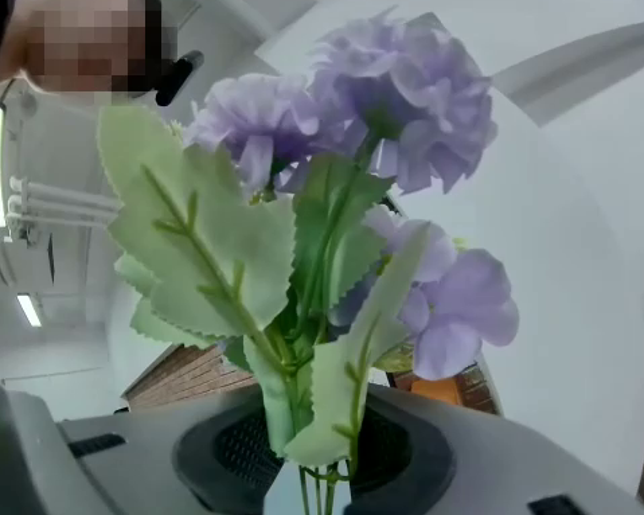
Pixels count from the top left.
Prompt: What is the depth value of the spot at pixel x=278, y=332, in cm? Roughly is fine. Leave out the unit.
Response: 7

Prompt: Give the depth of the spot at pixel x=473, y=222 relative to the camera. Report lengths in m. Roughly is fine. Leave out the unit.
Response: 0.38

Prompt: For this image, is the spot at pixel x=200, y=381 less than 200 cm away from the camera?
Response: Yes

